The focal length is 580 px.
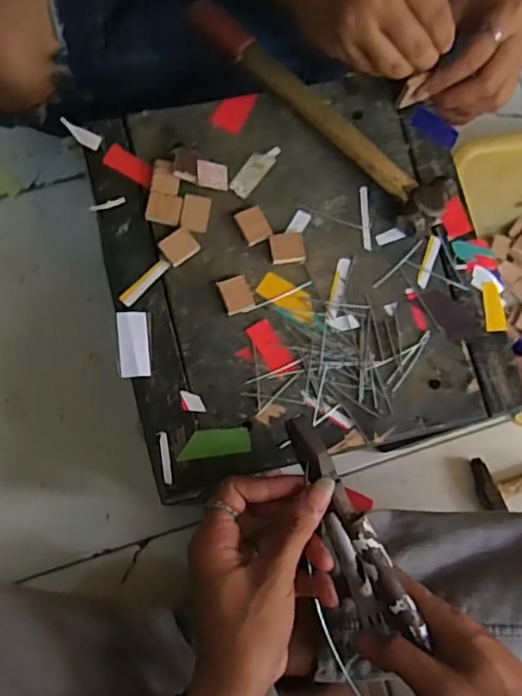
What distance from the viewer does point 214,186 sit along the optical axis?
446 mm

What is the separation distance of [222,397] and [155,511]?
0.226m

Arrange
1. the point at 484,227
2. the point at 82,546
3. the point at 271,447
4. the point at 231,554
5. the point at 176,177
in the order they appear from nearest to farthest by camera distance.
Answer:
the point at 231,554 < the point at 271,447 < the point at 176,177 < the point at 82,546 < the point at 484,227

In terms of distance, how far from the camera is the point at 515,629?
0.421 metres

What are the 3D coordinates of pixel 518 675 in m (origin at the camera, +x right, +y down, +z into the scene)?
(0.150, 0.193, 0.326)

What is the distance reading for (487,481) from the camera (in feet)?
2.009

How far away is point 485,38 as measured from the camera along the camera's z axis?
1.503 feet

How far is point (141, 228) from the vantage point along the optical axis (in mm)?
428

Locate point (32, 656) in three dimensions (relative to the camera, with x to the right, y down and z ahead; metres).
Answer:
(-0.139, 0.188, 0.315)

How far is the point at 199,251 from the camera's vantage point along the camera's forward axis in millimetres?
429

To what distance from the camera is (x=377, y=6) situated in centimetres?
38.9

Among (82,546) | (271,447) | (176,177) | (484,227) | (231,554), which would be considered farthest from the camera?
(484,227)

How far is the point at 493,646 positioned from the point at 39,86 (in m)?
0.527

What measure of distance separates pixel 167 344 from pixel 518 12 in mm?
326

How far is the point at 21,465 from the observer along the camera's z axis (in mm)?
555

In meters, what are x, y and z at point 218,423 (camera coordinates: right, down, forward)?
(-0.030, 0.054, 0.397)

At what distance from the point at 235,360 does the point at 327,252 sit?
10.8 cm

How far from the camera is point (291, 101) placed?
47.0 centimetres

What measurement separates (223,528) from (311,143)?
0.294 metres

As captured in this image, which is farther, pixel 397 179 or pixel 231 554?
pixel 397 179

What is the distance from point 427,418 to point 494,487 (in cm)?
24.4

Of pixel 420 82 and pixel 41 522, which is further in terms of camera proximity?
pixel 41 522
